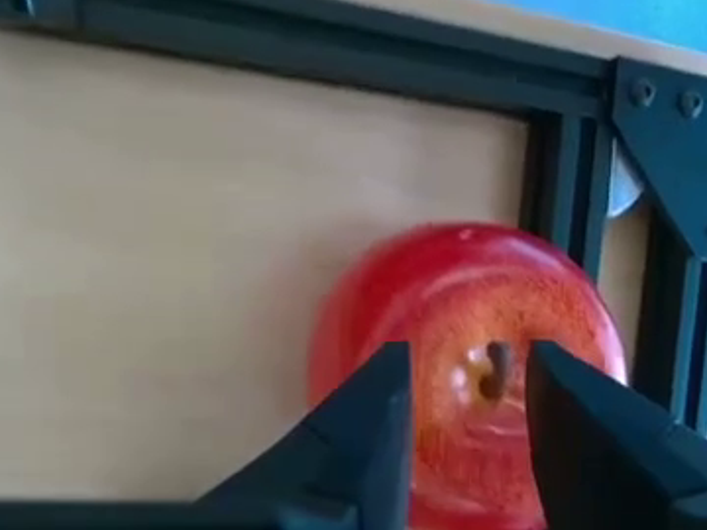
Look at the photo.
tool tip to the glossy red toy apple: 3.7 cm
